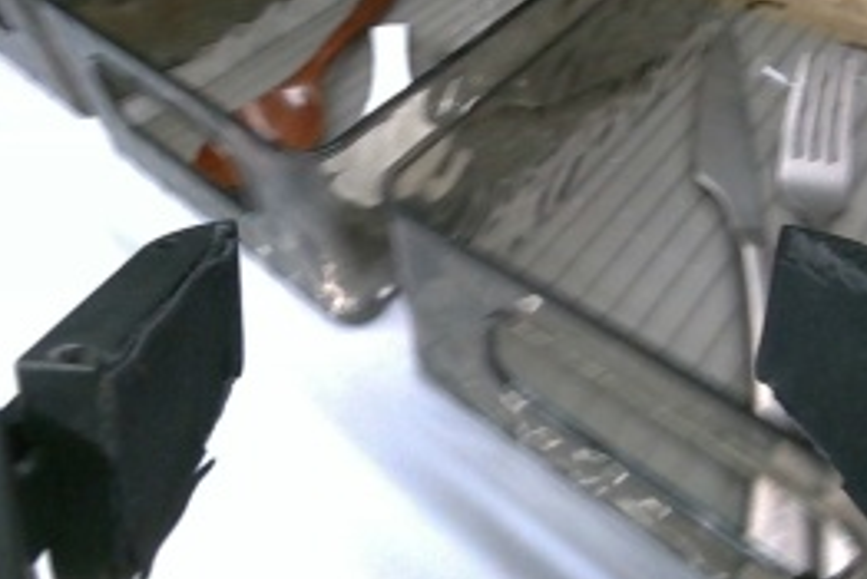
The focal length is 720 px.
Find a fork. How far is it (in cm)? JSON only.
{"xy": [819, 127], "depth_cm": 27.9}
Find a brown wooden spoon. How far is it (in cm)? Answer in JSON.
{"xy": [286, 117], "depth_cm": 27.9}
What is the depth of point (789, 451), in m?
0.12
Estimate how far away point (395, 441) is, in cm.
20.5
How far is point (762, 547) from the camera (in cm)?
14.5
